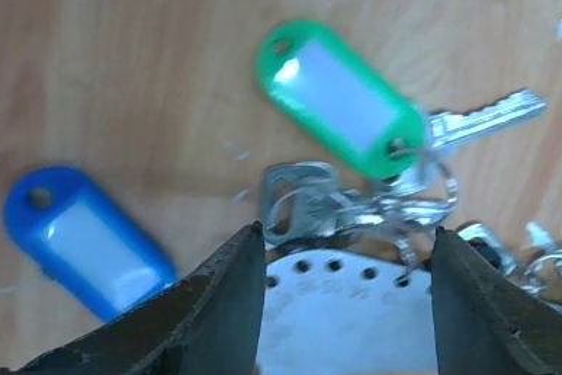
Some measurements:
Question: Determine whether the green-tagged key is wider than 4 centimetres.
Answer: No

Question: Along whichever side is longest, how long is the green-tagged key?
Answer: Roughly 4.9 centimetres

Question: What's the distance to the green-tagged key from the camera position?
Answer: Roughly 15.1 centimetres

